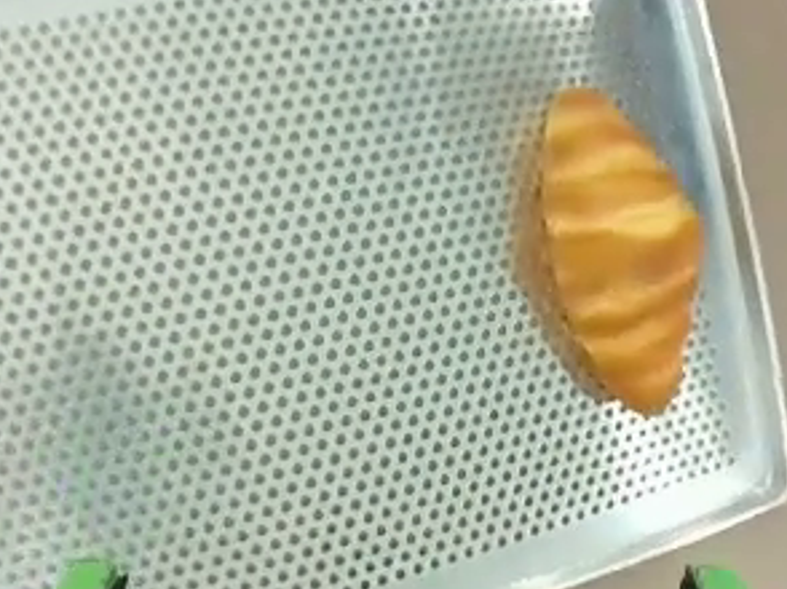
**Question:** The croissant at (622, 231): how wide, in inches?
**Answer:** The croissant at (622, 231): about 2.7 inches.

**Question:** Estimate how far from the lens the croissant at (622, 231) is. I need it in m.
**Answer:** That's 0.388 metres.

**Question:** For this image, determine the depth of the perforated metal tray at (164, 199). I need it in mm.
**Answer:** I'd say 375 millimetres.

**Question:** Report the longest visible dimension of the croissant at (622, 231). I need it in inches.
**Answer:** Probably 5.2 inches.

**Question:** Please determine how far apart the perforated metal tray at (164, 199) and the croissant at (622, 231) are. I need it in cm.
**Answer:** 18.5 centimetres or so.

